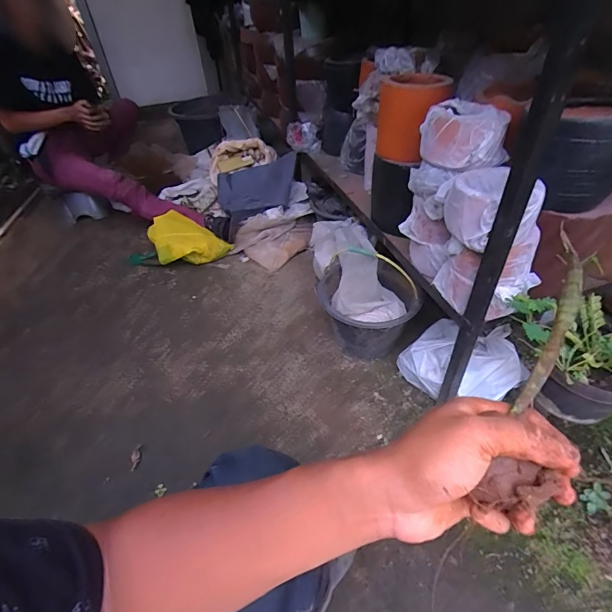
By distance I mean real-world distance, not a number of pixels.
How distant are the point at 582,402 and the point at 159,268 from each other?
4.684 ft

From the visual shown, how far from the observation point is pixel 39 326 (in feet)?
4.672

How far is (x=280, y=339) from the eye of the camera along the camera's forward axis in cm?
120.0

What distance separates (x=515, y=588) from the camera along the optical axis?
681 mm

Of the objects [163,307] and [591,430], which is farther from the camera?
[163,307]

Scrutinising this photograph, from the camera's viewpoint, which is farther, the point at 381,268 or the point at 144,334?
the point at 144,334

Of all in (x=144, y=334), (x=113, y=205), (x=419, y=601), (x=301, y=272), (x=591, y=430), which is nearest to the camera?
(x=419, y=601)

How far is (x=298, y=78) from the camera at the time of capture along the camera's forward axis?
147.5cm

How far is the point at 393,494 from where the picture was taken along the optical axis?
23.7 cm

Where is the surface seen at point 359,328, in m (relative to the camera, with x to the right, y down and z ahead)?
(0.140, 0.059, 0.976)

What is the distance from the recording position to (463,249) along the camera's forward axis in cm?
69.9

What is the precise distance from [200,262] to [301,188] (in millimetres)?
551

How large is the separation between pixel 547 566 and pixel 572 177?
70.8cm

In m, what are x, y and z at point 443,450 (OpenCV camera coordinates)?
(0.083, 0.088, 0.226)

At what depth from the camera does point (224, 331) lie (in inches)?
48.32

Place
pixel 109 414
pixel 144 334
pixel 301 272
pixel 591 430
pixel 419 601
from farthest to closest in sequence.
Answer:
pixel 301 272 > pixel 144 334 > pixel 109 414 > pixel 591 430 > pixel 419 601

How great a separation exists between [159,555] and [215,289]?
1.164 m

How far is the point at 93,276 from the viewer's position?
58.63 inches

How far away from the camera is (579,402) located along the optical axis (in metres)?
0.633

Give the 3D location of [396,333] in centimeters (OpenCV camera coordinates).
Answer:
(26.4, 8.0, 109.2)

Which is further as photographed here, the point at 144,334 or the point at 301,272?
the point at 301,272

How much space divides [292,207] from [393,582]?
1.349m

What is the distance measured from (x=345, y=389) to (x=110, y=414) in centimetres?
66.3
